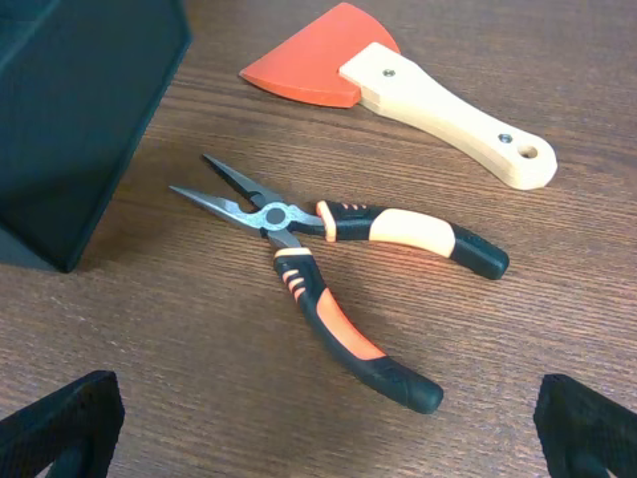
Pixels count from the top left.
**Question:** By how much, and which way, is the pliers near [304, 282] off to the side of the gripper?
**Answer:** 1.0 cm to the left.

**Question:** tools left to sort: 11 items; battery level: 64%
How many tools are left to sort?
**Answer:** 11 items

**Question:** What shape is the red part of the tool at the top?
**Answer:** A flared fan or wedge shape

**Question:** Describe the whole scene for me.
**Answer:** Two hand tools lie on a brown wood-grain surface, one with a pale handle and a red blade and the other with two dark and orange grips. Part of a dark container shows at the upper left. Black gripper fingertips are visible at the lower left and right edges.

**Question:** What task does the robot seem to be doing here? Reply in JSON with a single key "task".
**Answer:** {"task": "picking up hand tools from a wooden table, possibly to put them in a bin"}

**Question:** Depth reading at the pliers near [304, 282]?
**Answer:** 18.4 cm.

